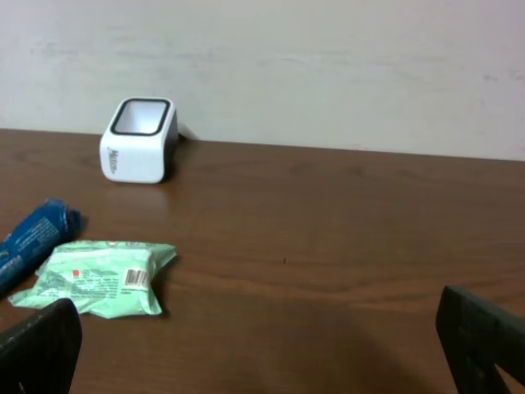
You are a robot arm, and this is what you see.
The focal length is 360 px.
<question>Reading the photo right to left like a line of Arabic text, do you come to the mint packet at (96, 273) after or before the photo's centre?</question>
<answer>after</answer>
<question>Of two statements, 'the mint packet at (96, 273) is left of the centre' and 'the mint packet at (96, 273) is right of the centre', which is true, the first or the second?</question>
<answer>the first</answer>
